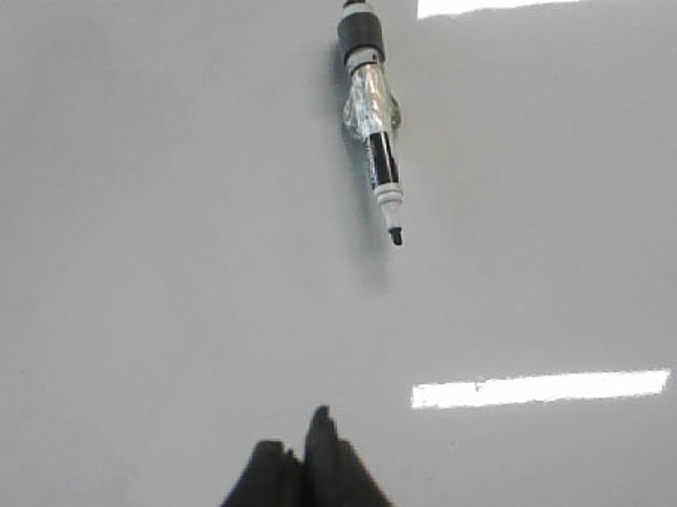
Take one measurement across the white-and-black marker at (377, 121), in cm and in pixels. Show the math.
Actual size: about 2.8 cm
Endpoints: (347, 124), (399, 120)
Apparent size = sqrt((399 - 347)^2 + (124 - 120)^2) = 52 px
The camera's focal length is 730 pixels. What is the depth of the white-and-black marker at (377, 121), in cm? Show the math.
Distance = focal length * actual size / apparent size = 730 * 2.8 / 52 = 39.3 cm
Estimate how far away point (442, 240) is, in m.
0.384
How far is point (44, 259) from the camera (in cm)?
40.0
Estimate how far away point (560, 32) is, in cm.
39.9
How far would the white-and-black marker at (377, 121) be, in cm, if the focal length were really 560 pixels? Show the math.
Distance = focal length * actual size / apparent size = 560 * 2.8 / 52 = 30.2 cm
